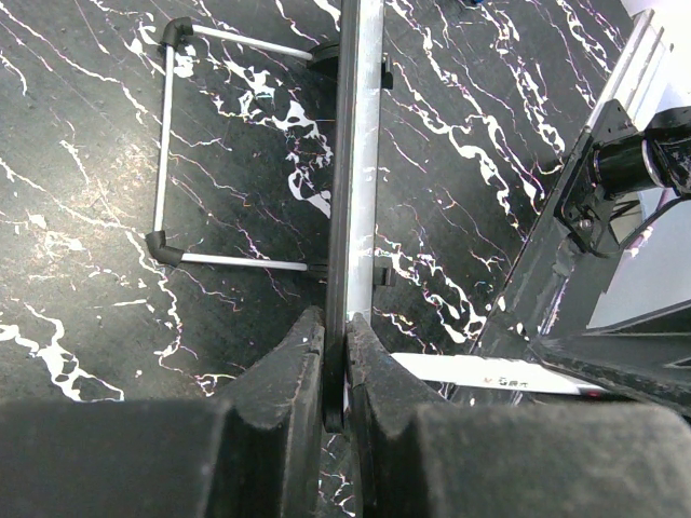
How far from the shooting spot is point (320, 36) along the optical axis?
0.363 metres

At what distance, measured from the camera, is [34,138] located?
0.257 metres

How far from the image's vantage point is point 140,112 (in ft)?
0.944

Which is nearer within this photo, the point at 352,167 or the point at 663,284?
the point at 352,167

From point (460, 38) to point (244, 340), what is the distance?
13.63 inches

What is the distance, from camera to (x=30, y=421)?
0.107 feet

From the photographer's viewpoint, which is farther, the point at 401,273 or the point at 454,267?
the point at 454,267

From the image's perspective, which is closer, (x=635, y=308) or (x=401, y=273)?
(x=401, y=273)

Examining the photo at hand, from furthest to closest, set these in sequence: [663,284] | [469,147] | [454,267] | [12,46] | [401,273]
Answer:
[663,284], [469,147], [454,267], [401,273], [12,46]

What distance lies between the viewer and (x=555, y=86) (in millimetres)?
515

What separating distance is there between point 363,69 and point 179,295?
0.653 ft

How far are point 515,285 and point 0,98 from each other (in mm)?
415

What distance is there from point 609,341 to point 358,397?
11.4cm

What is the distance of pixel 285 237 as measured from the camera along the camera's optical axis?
327mm

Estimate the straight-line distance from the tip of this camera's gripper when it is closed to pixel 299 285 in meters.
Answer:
0.182

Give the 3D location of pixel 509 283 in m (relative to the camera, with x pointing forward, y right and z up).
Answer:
(0.439, 0.154, -0.023)

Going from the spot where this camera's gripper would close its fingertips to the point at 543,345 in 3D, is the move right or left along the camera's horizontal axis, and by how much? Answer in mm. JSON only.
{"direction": "right", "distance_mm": 70}

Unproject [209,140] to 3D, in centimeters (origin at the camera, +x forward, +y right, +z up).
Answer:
(30.8, -8.9, 7.8)

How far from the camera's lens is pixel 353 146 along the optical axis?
132mm

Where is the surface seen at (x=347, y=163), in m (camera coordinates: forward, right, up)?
(0.130, 0.000, 0.027)

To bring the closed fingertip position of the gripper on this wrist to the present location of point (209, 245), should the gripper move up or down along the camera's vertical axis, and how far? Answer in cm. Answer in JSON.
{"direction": "up", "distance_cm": 2.8}

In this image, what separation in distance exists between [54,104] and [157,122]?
0.183ft

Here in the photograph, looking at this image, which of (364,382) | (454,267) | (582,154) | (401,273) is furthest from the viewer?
(582,154)

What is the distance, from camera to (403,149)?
39.1 cm

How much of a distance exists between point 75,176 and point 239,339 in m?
0.137

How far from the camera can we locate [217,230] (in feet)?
0.996

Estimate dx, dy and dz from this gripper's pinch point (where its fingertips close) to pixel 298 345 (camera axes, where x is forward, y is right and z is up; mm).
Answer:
(-42, -7, -1)
